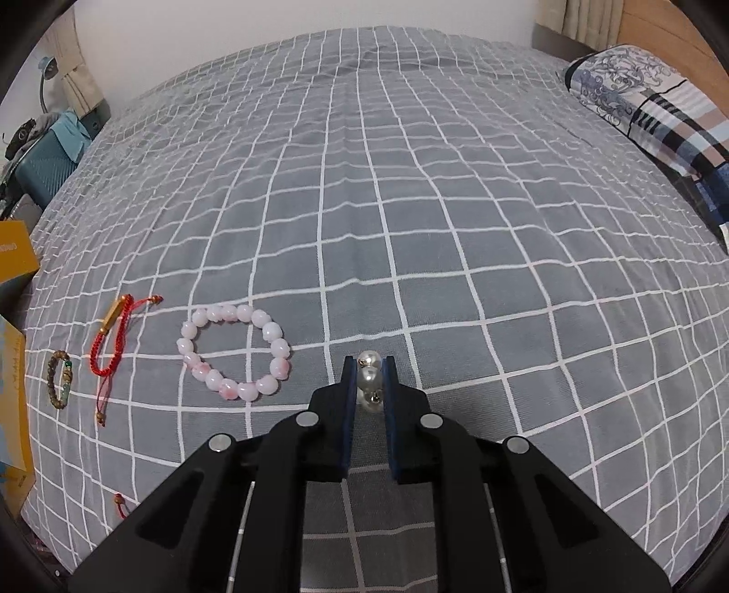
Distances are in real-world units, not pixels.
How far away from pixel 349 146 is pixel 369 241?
0.545ft

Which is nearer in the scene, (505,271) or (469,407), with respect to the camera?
(469,407)

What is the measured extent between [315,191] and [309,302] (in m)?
0.112

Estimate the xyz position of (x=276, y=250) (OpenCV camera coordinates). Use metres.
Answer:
(-0.070, -0.034, 0.196)

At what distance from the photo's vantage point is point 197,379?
144mm

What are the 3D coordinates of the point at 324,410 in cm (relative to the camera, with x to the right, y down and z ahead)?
(-1.5, 3.6, 8.5)

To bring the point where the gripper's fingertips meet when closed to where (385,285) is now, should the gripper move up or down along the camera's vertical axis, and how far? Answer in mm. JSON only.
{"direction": "up", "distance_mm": 44}

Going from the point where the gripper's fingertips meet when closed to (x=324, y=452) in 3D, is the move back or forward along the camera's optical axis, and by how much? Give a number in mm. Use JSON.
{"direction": "back", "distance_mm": 61}

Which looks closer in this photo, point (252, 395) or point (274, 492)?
point (274, 492)

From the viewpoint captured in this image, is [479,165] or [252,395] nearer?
[252,395]

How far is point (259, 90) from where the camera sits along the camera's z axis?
1.542 ft

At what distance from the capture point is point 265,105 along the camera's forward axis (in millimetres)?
411

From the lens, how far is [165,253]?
20.2 centimetres

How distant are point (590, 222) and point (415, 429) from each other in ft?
0.834

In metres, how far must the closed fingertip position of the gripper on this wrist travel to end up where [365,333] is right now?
0.035

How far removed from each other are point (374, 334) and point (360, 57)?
700mm

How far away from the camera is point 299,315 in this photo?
0.168 m

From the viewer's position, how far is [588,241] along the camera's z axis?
0.616 feet

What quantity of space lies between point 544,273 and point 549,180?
0.137 meters

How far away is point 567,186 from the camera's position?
0.755 feet

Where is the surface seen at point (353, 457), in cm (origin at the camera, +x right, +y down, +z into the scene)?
(-0.9, 8.1, 12.5)

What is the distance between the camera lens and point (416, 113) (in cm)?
34.6

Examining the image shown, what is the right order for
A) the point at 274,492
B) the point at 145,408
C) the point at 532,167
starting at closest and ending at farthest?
the point at 274,492
the point at 145,408
the point at 532,167

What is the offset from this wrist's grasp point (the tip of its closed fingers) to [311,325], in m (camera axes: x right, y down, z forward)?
(-0.037, -0.020, 0.035)

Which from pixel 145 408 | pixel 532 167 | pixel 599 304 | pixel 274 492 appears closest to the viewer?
pixel 274 492

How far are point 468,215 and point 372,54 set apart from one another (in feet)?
2.023

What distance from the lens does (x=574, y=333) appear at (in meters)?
0.152
